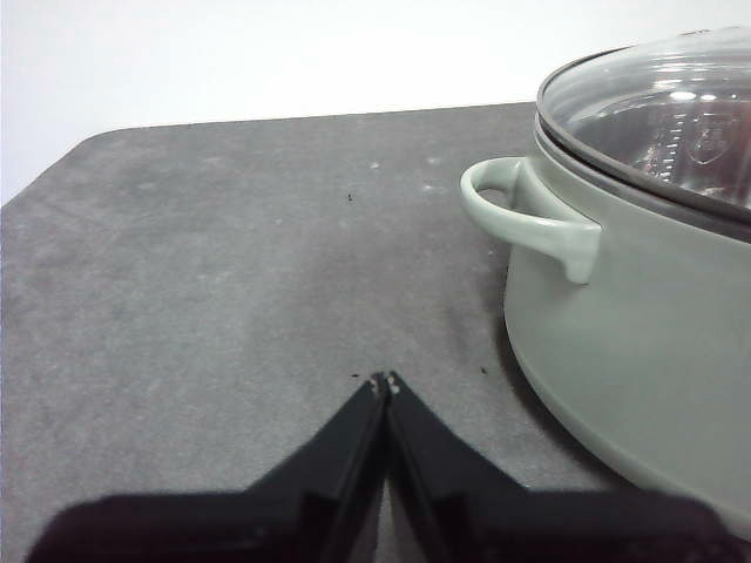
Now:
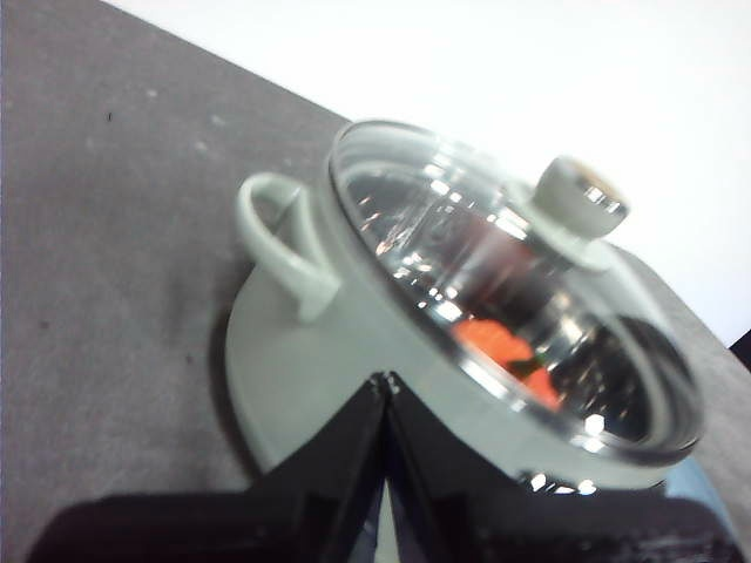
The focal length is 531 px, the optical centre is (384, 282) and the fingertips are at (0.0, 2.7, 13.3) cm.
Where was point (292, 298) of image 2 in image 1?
[555, 261]
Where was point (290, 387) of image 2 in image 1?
[593, 359]
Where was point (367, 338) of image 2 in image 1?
[663, 270]
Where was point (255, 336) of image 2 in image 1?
[534, 318]
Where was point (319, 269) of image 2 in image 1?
[572, 221]
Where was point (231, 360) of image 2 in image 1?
[522, 357]
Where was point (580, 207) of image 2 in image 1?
out of view
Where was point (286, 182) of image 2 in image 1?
[505, 160]
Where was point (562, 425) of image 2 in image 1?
out of view
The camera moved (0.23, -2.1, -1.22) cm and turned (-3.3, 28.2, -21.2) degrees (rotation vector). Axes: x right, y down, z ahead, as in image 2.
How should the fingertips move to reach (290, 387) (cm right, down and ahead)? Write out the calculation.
Same point in image 1: (593, 359)
Lens distortion: small
With the camera's turn undone = (593, 359) rotated by (3.3, -28.2, 21.2) degrees = (293, 344)
Shift in y = 344 - 387 = -43 px
Pixels from centre = 344 - 282 = 62 px
Depth = (focal length * move down - pixels from centre * move ahead) / shift = (531 * (-2.1) - 62 * (-1.22)) / (-43) = (-1115.1 - (-75.64)) / (-43) = -1039.46 / (-43) = 24.2 cm
Right of the camera = (x - centre x) * depth / focal length = (290 - 384) * 24.2 / 531 = -4.3 cm
Down from the camera = (y - centre y) * depth / focal length = (387 - 282) * 24.2 / 531 = 4.8 cm
From the fingertips = (right, down, depth) - fingertips = (-4.3, 4.8, 24.2) - (0.0, 2.7, 13.3) = (-4.3, 2.1, 10.9) cm
Between the fingers? no
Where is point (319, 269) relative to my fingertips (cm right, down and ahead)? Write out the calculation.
Same point in image 1: (572, 221)
Lens distortion: small
With the camera's turn undone = (572, 221) rotated by (3.3, -28.2, 21.2) degrees = (323, 216)
Shift in y = 216 - 269 = -53 px
Pixels from centre = 216 - 282 = -66 px
Depth = (focal length * move down - pixels from centre * move ahead) / shift = (531 * (-2.1) - (-66) * (-1.22)) / (-53) = (-1115.1 - 80.52) / (-53) = -1195.62 / (-53) = 22.6 cm
Right of the camera = (x - centre x) * depth / focal length = (319 - 384) * 22.6 / 531 = -2.8 cm
Down from the camera = (y - centre y) * depth / focal length = (269 - 282) * 22.6 / 531 = -0.6 cm
From the fingertips = (right, down, depth) - fingertips = (-2.8, -0.6, 22.6) - (0.0, 2.7, 13.3) = (-2.8, -3.3, 9.3) cm
Between the fingers? no
